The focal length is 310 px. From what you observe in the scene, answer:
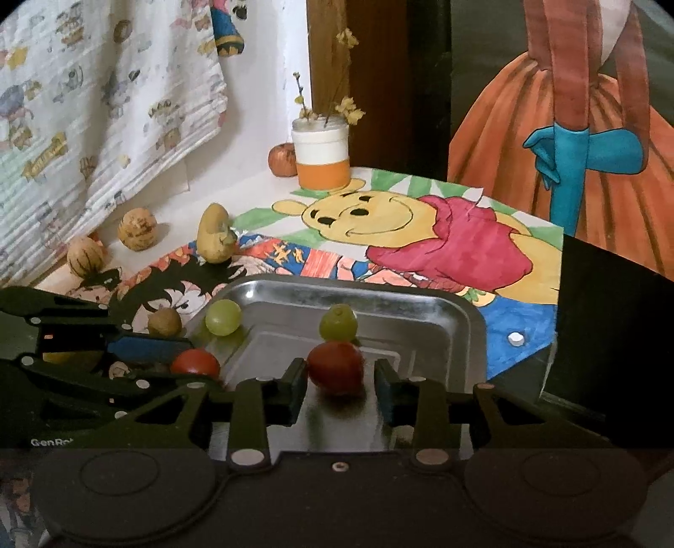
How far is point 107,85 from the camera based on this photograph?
25.1 cm

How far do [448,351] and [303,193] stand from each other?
340mm

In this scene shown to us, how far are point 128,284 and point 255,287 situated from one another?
0.156m

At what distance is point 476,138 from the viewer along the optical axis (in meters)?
0.544

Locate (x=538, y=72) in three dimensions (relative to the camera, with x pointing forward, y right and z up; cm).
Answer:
(38.3, 36.1, 39.6)

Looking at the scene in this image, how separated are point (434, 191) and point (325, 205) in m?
0.150

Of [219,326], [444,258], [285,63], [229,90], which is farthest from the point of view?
[285,63]

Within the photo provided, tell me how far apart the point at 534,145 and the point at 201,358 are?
0.628m

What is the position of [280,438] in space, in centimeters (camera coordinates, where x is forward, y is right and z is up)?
(15.2, -3.1, -7.8)

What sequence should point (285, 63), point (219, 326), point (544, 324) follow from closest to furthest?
point (544, 324)
point (219, 326)
point (285, 63)

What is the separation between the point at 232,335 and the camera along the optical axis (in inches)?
8.61

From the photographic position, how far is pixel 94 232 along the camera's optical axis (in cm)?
32.6

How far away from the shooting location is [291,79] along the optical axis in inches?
18.83

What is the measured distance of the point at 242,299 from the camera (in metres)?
0.248

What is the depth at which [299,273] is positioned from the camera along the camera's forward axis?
27.5 centimetres

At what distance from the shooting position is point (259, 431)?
0.065m

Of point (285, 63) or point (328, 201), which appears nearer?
point (328, 201)

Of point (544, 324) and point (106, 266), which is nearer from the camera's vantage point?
point (544, 324)

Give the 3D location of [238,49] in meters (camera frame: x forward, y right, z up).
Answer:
(0.386, -0.167, 0.394)

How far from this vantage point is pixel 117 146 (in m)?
0.304

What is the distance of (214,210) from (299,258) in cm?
13.5

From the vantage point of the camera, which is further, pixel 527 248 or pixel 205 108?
pixel 205 108

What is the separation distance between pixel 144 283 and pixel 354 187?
12.42 inches
